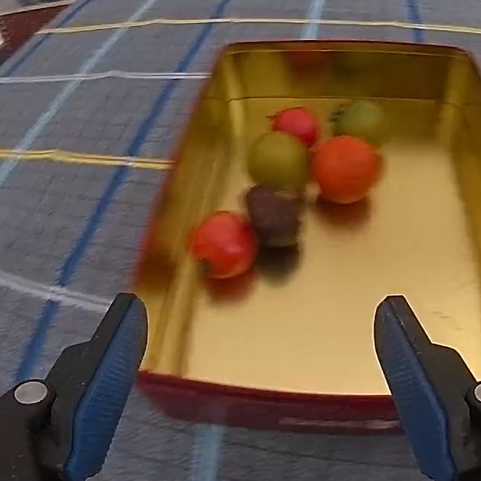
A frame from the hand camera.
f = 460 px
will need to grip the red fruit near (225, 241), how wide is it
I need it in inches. around 1.2 in
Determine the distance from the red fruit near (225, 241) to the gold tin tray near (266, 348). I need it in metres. around 0.055 m
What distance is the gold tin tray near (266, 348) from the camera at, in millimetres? around 203 mm
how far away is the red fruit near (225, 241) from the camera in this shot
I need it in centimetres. around 21.8 cm
